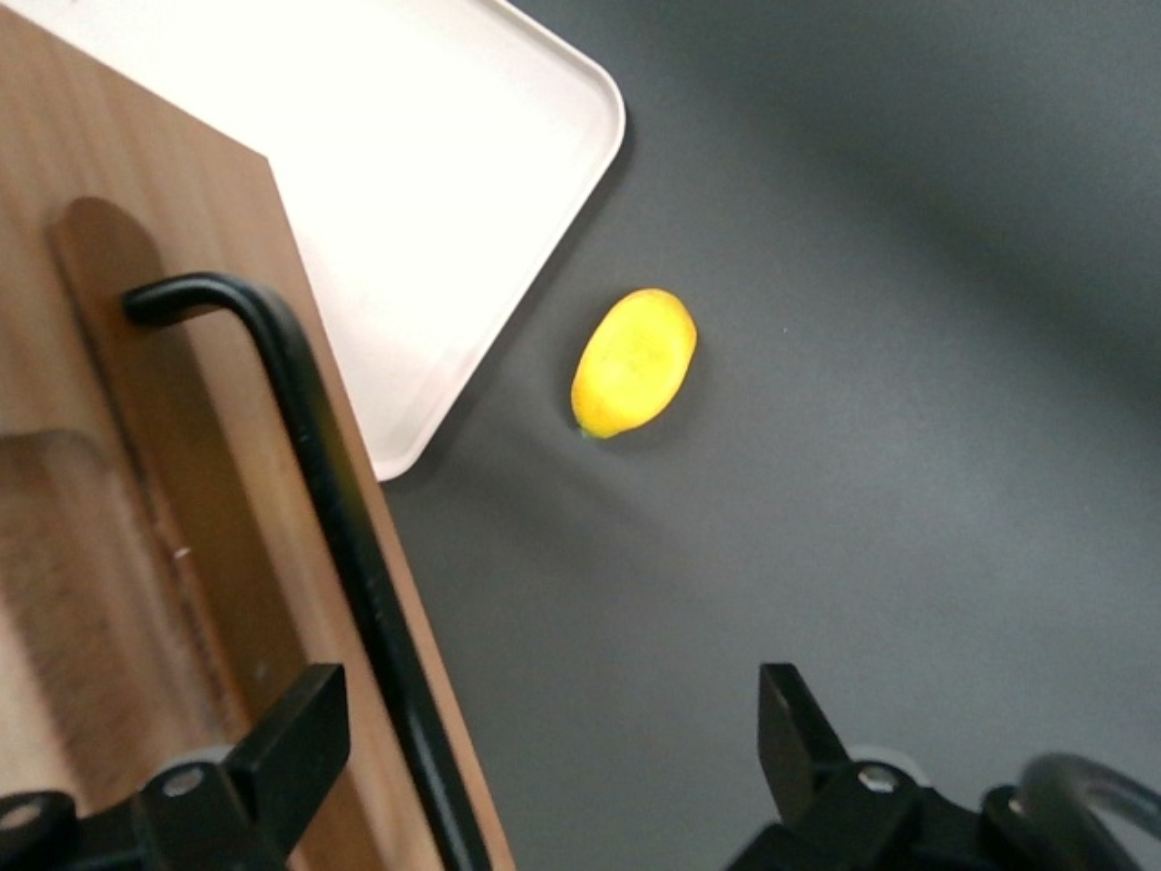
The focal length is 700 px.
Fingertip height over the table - 25.8 centimeters.
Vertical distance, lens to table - 40.3 centimeters.
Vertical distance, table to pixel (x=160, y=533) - 27.0 centimeters.
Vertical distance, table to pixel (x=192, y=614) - 27.0 centimeters.
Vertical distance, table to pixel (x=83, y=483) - 28.2 centimeters.
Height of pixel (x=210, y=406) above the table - 23.9 centimeters.
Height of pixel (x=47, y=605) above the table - 29.8 centimeters.
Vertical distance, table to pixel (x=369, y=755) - 23.5 centimeters.
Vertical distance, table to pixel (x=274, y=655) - 25.3 centimeters.
